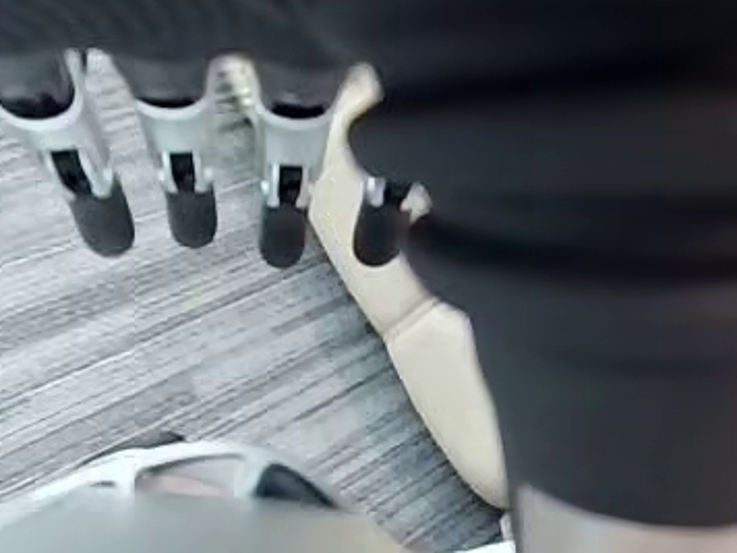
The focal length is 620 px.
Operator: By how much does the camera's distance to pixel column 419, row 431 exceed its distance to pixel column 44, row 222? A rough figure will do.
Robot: approximately 9 centimetres
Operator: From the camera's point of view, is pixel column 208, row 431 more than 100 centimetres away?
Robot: no
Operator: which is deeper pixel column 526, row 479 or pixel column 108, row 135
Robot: pixel column 108, row 135
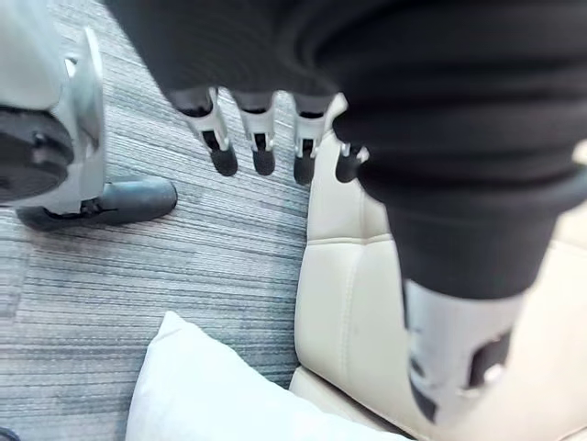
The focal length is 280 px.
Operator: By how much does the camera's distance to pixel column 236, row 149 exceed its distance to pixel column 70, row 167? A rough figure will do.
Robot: approximately 26 centimetres
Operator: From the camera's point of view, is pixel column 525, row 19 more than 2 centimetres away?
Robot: yes
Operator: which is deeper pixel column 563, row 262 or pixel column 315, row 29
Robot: pixel column 563, row 262
